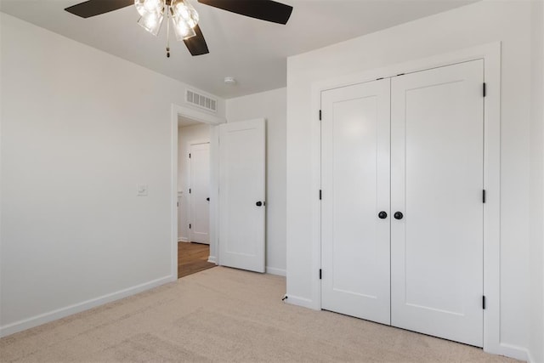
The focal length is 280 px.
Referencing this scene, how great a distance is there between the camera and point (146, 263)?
324cm

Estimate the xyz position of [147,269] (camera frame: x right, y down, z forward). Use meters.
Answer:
(-1.43, 1.01, 3.25)

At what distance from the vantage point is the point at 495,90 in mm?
2006

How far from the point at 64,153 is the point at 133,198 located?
0.79 meters

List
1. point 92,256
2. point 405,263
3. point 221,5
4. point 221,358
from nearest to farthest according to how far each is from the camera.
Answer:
1. point 221,5
2. point 221,358
3. point 405,263
4. point 92,256

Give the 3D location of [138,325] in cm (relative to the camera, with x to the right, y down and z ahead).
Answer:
(-113, 122, 239)

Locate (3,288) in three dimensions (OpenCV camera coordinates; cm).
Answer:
(-208, 83, 219)

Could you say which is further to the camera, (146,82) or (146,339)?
(146,82)

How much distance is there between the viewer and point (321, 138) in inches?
107

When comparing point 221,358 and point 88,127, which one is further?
point 88,127

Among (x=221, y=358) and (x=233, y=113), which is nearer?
(x=221, y=358)

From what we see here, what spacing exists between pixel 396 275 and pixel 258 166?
221 cm

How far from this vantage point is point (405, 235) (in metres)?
2.34

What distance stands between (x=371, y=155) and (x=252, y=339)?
1806 millimetres

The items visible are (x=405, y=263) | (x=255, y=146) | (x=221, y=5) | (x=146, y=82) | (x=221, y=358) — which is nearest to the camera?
(x=221, y=5)

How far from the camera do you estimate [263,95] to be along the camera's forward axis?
4.03 meters

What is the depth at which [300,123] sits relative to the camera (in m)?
2.86

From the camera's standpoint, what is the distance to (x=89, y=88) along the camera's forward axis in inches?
108

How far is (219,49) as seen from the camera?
2.76 meters

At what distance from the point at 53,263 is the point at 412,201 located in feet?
10.2

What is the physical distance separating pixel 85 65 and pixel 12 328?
2.33 metres

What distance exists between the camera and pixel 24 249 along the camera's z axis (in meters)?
2.30

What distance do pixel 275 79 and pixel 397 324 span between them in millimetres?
2921
